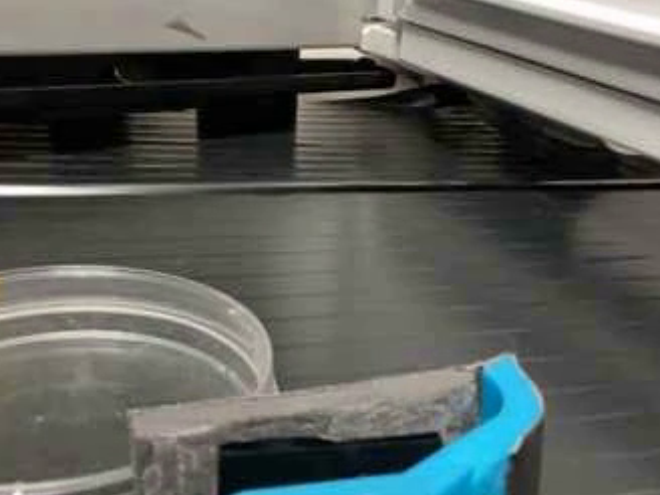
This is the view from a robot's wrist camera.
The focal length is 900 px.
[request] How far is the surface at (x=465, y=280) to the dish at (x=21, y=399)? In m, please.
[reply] approx 0.155 m
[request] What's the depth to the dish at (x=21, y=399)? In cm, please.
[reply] Somewhere near 21.5 cm.
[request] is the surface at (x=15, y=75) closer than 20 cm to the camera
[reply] No
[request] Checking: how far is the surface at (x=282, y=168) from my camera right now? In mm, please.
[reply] Approximately 424 mm.
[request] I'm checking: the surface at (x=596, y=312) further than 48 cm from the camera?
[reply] No
